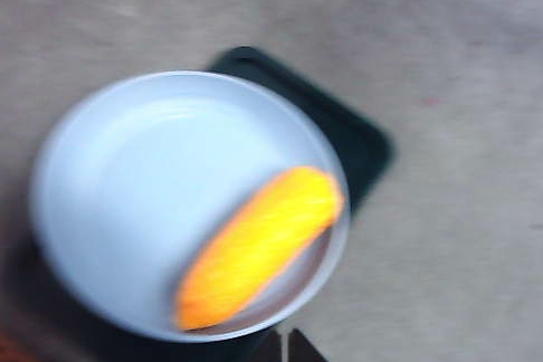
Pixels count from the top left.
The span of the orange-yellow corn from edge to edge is 4.4cm.
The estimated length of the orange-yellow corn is 12.9cm.
